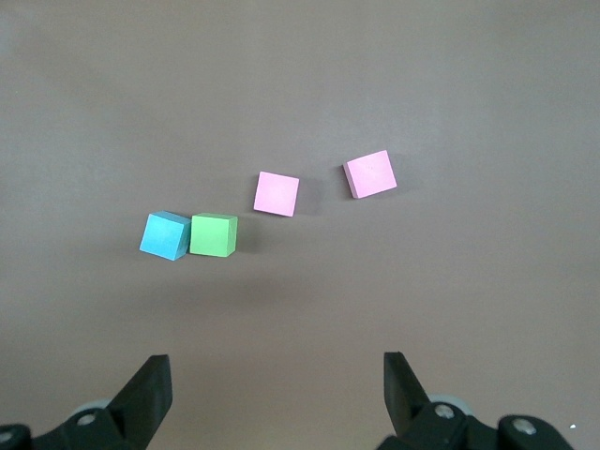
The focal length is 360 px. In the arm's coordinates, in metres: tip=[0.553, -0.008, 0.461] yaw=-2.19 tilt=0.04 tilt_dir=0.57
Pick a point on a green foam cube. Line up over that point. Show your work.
Green foam cube: at (213, 230)
Where the gripper would land: (304, 234)
Error right in the image ≈ -0.139 m
Error up in the image ≈ 0.016 m
Image right, in the arm's axes = (cos(yaw), sin(yaw)) = (cos(-2.19), sin(-2.19)) = (-0.580, -0.814)
Image up, in the arm's axes = (-sin(yaw), cos(yaw)) = (0.814, -0.580)
Move = error right * image right + error up * image up = -0.139 * (-0.580, -0.814) + 0.016 * (0.814, -0.580) = (0.094, 0.104) m
Goal = tip + move = (0.553, -0.008) + (0.094, 0.104) = (0.647, 0.096) m
Distance to move = sqrt(0.094^2 + 0.104^2) = 0.140 m
Lined up before the move (within 0.02 m)? 0.140 >= 0.02, so no
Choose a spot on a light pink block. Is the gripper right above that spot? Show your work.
Light pink block: at (369, 172)
Where the gripper would land: (304, 234)
Error right in the image ≈ 0.103 m
Error up in the image ≈ 0.100 m
Image right, in the arm's axes = (cos(yaw), sin(yaw)) = (cos(-2.19), sin(-2.19)) = (-0.580, -0.814)
Image up, in the arm's axes = (-sin(yaw), cos(yaw)) = (0.814, -0.580)
Move = error right * image right + error up * image up = 0.103 * (-0.580, -0.814) + 0.100 * (0.814, -0.580) = (0.022, -0.142) m
Goal = tip + move = (0.553, -0.008) + (0.022, -0.142) = (0.575, -0.150) m
Distance to move = sqrt(0.022^2 + (-0.142)^2) = 0.144 m
Lined up (within 0.02 m)? 0.144 >= 0.02, so no
